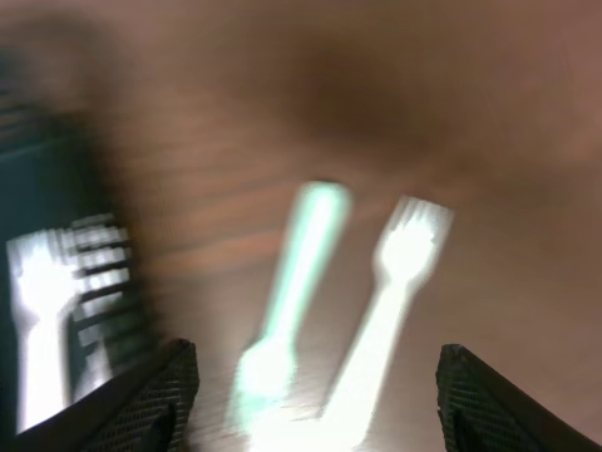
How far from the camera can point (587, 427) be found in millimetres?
249

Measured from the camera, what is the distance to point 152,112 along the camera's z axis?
26.3 centimetres

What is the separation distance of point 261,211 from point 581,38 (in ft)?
0.779

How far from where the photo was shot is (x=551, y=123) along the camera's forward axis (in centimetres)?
25.6

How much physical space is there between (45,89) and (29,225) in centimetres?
8.8

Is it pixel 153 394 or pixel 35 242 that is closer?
pixel 153 394

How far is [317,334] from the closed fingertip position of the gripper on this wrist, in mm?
164

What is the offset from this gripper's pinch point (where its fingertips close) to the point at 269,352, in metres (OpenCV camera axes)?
(-0.023, 0.044, 0.160)

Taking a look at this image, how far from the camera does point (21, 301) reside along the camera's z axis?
0.807 feet

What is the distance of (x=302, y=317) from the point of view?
10.06 inches

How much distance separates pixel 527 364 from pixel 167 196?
25.1 cm

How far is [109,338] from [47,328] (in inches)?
1.44

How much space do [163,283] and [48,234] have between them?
74 mm

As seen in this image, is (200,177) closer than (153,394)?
No

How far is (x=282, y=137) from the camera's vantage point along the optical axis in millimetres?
260

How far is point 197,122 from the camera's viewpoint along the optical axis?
26.2 centimetres

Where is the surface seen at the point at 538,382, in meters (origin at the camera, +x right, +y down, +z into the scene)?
(0.150, 0.099, 0.251)

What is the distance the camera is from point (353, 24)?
26.1 cm

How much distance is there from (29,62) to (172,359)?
0.882ft

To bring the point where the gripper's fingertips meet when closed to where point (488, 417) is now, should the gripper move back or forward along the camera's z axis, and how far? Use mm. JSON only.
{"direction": "back", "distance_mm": 25}

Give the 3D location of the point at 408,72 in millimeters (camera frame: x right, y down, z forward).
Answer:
(69, -99, 259)

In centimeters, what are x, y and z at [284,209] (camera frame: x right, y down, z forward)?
(-1.0, -1.1, 25.8)

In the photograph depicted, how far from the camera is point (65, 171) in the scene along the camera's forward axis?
259 millimetres

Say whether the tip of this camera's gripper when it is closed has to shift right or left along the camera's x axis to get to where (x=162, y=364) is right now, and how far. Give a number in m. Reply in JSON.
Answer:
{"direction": "left", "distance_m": 0.031}
